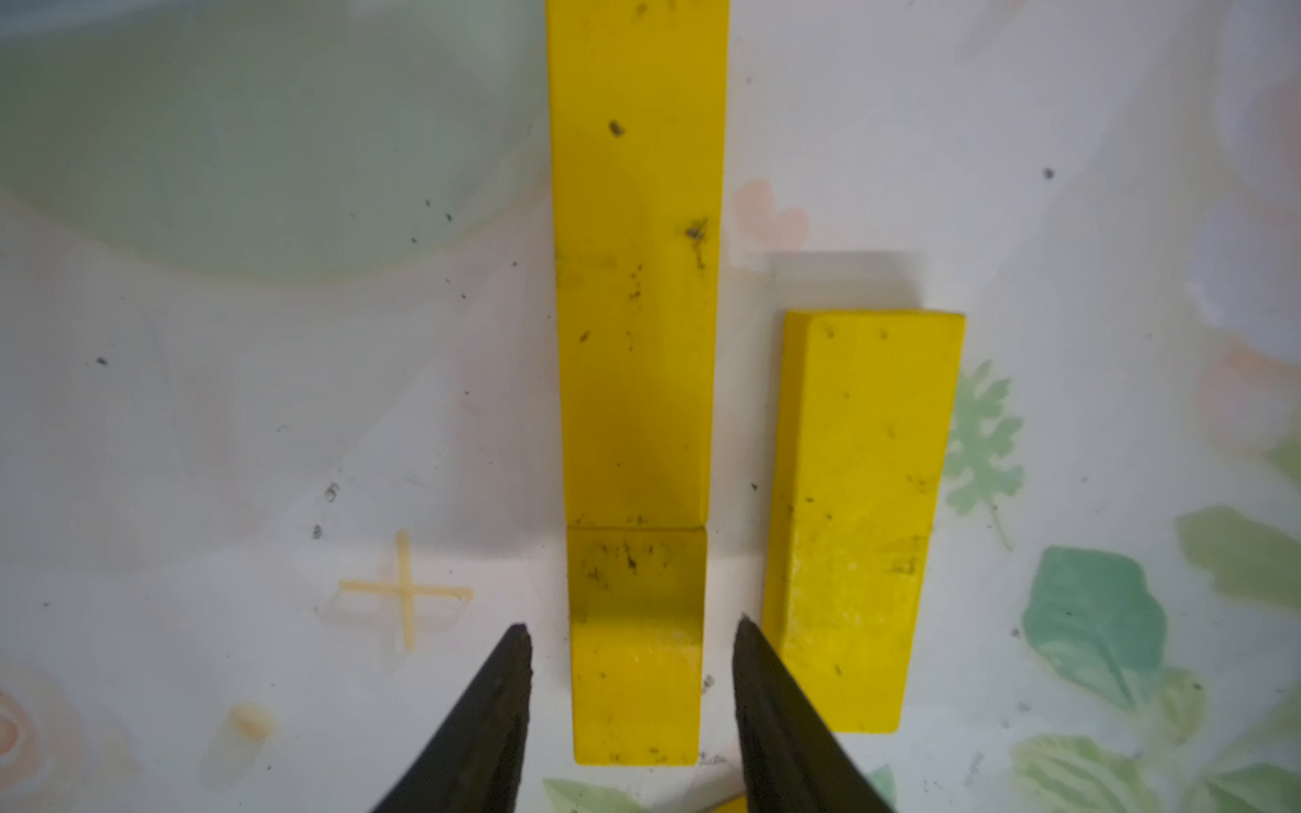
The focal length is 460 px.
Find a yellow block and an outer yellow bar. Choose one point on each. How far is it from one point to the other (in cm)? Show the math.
Yellow block: at (869, 368), depth ≈ 8.6 cm
Outer yellow bar: at (634, 55), depth ≈ 7.4 cm
Offset across the image ≈ 6.5 cm
Depth offset = 8.6 - 7.4 = 1.2 cm
Straight-line distance = sqrt(offset across the image^2 + depth offset^2) = sqrt(6.5^2 + 1.2^2) = 6.6 cm
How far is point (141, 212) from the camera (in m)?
0.096
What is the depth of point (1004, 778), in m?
0.127
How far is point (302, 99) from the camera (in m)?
0.091
